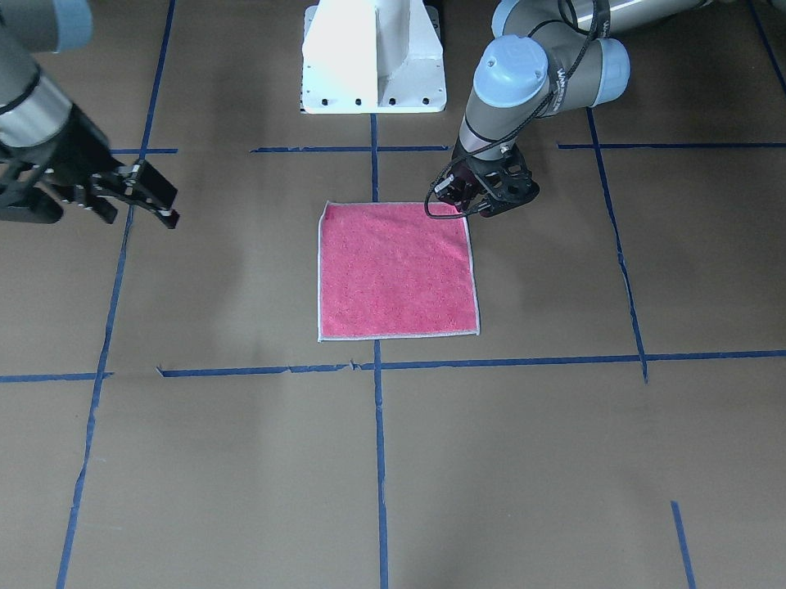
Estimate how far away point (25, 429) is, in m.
0.776
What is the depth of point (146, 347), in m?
0.833
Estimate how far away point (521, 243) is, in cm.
93.2
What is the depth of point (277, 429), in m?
0.791
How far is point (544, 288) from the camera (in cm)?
90.0
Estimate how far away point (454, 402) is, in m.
0.818
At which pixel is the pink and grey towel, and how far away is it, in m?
(386, 270), 0.894 m
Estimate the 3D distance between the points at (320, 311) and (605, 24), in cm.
57.1
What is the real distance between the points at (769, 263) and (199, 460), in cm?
93.8
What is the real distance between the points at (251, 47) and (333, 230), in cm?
43.8
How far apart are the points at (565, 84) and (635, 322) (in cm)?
40.1
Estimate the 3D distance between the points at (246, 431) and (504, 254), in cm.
47.9
